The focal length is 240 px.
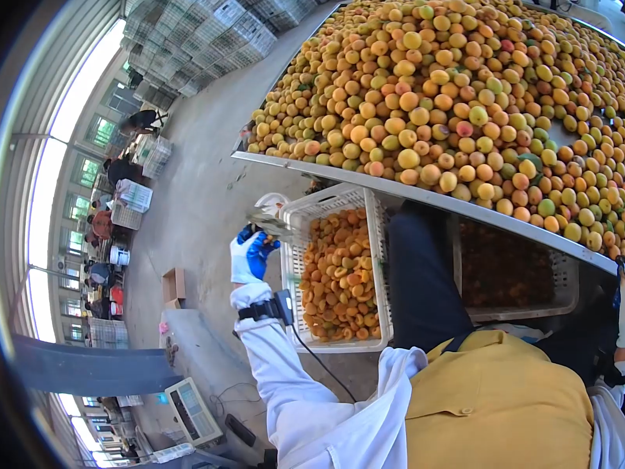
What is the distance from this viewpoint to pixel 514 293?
50.6cm

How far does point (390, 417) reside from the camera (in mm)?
190

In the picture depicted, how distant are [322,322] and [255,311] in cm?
48.6

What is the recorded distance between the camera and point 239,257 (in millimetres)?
456

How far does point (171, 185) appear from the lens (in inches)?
89.95

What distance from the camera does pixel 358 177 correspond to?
0.524 meters

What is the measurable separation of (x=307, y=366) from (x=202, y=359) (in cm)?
55.6

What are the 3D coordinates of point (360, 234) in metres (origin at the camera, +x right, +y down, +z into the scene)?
(0.168, 0.001, 0.836)

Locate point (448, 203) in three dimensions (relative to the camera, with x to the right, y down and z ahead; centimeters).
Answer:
(25.8, -6.0, 40.4)

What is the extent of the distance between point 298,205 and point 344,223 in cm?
19.1

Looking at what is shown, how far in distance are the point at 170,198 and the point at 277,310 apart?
7.865ft

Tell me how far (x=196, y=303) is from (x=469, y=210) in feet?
5.742

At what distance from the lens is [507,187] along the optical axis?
0.360 m

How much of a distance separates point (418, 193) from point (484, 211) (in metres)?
0.138

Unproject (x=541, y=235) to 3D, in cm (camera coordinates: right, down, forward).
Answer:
(40.2, 0.0, 28.1)

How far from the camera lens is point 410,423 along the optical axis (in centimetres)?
18.5

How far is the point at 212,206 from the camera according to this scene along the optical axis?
1675 millimetres

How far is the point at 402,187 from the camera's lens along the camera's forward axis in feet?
1.505
